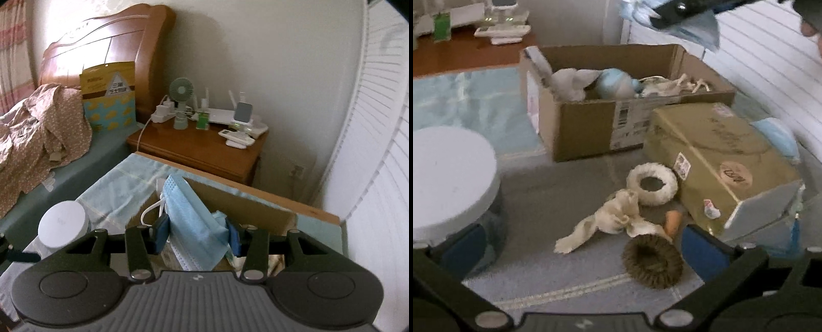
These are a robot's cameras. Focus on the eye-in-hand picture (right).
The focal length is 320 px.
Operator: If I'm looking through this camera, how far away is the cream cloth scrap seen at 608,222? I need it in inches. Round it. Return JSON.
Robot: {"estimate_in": 9}
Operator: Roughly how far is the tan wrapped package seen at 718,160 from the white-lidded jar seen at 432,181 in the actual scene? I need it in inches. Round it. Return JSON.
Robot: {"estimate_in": 8}
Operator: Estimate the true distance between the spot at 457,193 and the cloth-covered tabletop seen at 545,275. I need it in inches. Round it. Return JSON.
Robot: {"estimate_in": 3}
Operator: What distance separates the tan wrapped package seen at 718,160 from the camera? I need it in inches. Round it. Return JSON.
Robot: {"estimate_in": 10}
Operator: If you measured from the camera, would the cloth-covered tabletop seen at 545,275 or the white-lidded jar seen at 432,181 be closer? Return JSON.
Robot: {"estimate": "white-lidded jar"}
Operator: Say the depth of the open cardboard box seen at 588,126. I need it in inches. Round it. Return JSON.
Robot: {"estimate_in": 11}
